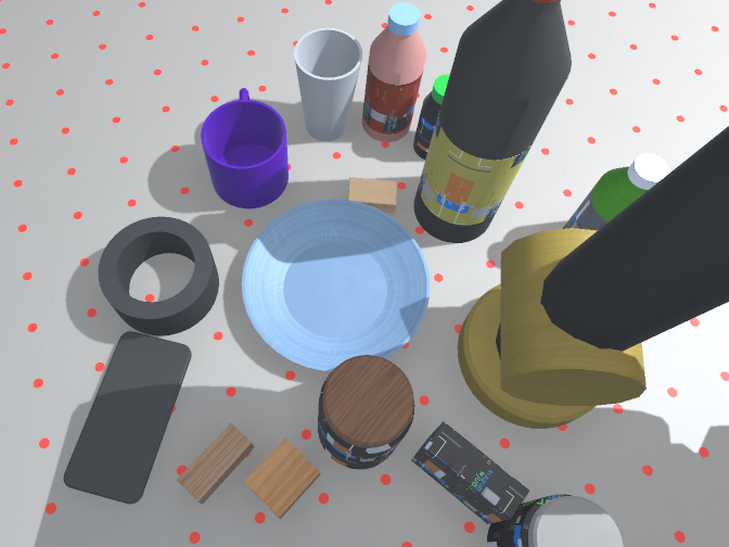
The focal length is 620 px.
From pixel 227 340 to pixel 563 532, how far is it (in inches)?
13.58

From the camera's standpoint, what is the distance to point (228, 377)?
0.604m

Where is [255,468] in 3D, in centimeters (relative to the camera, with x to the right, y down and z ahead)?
(-10.1, 18.0, 57.1)

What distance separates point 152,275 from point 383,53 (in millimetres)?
328

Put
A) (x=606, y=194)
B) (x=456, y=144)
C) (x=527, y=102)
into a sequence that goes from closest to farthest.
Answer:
(x=527, y=102), (x=456, y=144), (x=606, y=194)

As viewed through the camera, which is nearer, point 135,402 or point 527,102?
point 527,102

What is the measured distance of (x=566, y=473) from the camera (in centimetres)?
59.3

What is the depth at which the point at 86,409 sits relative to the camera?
0.579m

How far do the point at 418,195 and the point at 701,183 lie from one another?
0.349 m

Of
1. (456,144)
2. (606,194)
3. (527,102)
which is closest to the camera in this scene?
(527,102)

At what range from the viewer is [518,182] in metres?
0.725

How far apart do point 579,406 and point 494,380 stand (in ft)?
0.261

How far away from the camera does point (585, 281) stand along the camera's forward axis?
448 millimetres

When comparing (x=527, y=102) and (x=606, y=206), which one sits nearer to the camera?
(x=527, y=102)

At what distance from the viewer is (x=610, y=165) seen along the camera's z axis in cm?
74.4

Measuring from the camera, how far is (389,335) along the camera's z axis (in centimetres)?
61.9

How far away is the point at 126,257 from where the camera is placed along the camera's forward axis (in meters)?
0.612

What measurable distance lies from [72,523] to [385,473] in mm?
284

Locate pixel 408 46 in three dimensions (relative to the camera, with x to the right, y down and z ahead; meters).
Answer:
(0.042, -0.223, 0.617)

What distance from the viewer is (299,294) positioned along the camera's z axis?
2.106 ft

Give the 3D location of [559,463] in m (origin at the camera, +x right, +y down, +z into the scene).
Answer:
(0.181, 0.178, 0.596)

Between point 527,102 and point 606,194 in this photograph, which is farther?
point 606,194
